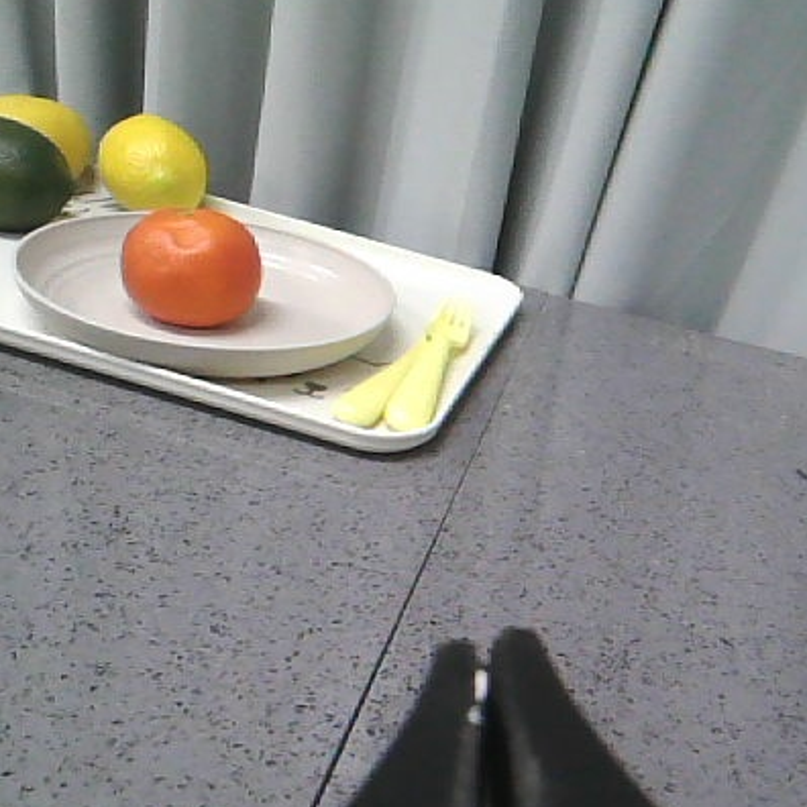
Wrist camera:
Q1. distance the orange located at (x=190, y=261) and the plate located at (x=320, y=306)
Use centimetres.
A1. Somewhere around 10.2 cm.

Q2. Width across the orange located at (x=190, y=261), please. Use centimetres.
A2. Around 6.9 cm, I'd say.

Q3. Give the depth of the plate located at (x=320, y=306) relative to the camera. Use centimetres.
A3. It's 58.5 cm away.

